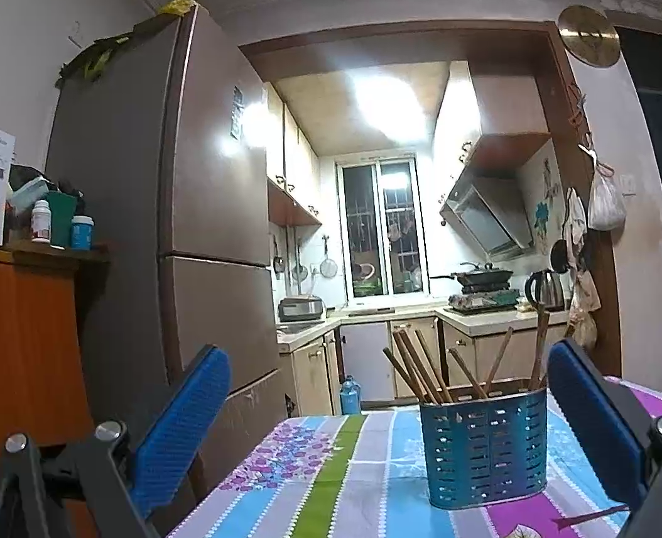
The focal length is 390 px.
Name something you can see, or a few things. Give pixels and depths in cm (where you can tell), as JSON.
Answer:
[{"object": "holder", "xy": [485, 447], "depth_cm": 37.2}, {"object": "chopsticks", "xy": [425, 376]}]

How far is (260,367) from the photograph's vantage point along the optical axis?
3.769 ft

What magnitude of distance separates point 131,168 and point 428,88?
7.235 ft

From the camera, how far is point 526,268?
223.0cm

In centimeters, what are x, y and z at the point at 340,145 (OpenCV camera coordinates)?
(7.3, -113.6, 345.0)

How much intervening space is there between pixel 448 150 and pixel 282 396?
6.857 feet

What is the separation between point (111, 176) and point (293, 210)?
2074mm

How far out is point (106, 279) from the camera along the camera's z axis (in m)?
0.857

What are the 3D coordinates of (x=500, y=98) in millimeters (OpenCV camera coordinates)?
(810, -830, 1614)

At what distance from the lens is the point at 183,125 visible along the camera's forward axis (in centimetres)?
84.7

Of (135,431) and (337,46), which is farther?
(337,46)

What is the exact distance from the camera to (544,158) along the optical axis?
1736 millimetres

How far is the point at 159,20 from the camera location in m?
0.874

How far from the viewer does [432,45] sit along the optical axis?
151.2cm

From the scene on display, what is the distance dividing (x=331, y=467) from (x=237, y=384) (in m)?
0.507

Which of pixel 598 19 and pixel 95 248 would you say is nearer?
pixel 95 248

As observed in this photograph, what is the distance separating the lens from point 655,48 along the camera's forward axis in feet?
4.245

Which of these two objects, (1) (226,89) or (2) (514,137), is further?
(2) (514,137)
